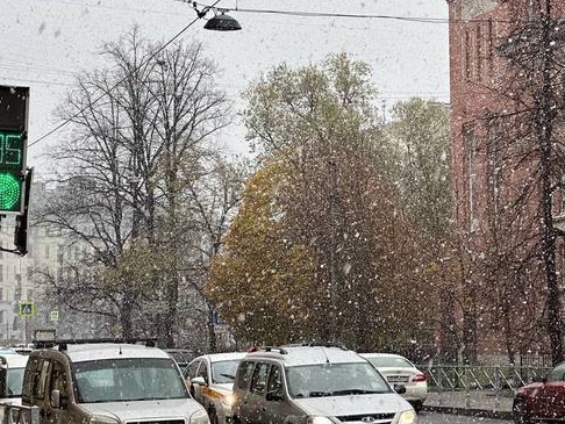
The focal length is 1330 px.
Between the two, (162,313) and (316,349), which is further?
(162,313)

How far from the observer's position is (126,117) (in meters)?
56.3

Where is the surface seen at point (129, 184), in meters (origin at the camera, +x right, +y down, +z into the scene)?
(-6.31, -1.15, 55.04)

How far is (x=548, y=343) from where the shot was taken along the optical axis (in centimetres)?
3943

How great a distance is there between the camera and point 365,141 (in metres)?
50.3

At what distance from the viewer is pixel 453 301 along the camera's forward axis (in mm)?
51313

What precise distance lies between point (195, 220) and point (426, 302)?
12.5 meters

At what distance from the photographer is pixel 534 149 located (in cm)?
3230

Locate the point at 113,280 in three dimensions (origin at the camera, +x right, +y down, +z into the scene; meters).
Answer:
(-6.62, 2.68, 52.06)

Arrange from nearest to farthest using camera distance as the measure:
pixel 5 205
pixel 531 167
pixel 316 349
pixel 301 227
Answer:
pixel 5 205, pixel 316 349, pixel 531 167, pixel 301 227

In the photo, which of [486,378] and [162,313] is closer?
[486,378]

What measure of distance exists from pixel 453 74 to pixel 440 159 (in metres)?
9.58

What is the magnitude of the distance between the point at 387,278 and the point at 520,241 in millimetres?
9742

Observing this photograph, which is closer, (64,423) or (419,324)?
(64,423)

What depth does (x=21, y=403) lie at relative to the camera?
61.1 feet

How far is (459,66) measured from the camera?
61161 mm

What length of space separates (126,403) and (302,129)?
4661 centimetres

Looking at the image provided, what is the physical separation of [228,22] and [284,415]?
1027cm

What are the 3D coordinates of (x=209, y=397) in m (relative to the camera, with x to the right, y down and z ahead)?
(-1.24, 3.18, 22.69)

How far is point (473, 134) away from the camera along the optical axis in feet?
189

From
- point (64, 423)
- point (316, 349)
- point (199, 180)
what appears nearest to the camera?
point (64, 423)

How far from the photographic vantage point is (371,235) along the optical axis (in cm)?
4450

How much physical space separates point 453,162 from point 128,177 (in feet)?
48.5
